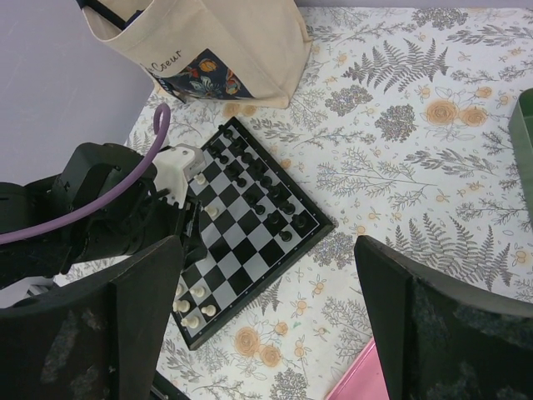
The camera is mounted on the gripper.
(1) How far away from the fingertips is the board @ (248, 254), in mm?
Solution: 347 mm
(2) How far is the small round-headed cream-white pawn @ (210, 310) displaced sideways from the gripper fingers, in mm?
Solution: left by 86 mm
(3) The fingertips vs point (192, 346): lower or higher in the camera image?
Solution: higher
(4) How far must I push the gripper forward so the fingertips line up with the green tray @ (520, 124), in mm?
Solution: 220 mm
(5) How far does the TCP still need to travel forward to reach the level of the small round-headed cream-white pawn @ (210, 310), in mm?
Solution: 110 mm
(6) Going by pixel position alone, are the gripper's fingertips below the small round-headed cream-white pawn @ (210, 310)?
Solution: no
